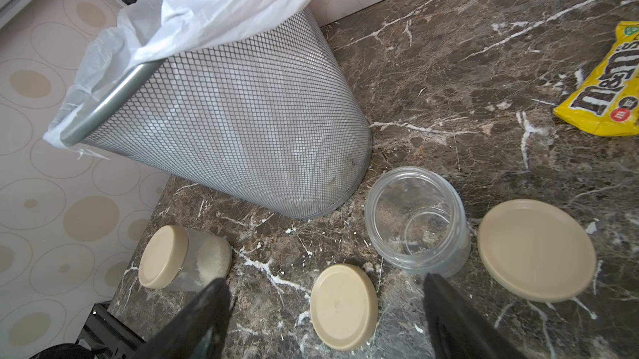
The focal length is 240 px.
Would a hand coming straight in from the left edge of the frame pass the beige lid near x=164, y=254's horizontal position before reaching the yellow candy packet near x=604, y=107's? Yes.
After rotating the photo 90 degrees clockwise, is the jar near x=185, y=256 higher or lower than the yellow candy packet near x=604, y=107? Higher.
If y coordinates were measured upward from the bottom edge of the photo, which of the yellow candy packet near x=604, y=107 or the jar would have the smaller y? The jar.
When a scanner sweeps this picture from top to bottom, does it reach the yellow candy packet near x=604, y=107 later than the jar? No.
Suppose the beige lid gets bumped rightward in the photo. Does that move it toward the centre? Yes.
The jar would end up on which side, right or left, if the picture were turned through 360°? Left.
